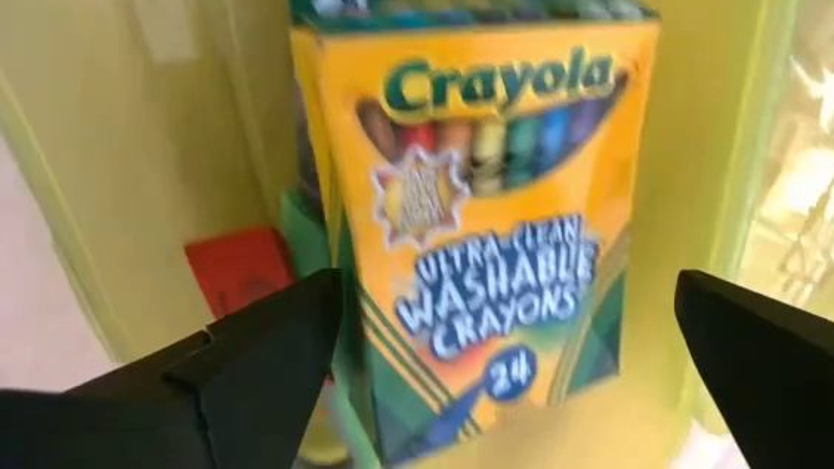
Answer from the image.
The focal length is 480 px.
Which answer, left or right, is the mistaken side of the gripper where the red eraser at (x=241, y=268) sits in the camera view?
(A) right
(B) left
(A)
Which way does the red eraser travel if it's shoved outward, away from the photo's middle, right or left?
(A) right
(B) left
(B)
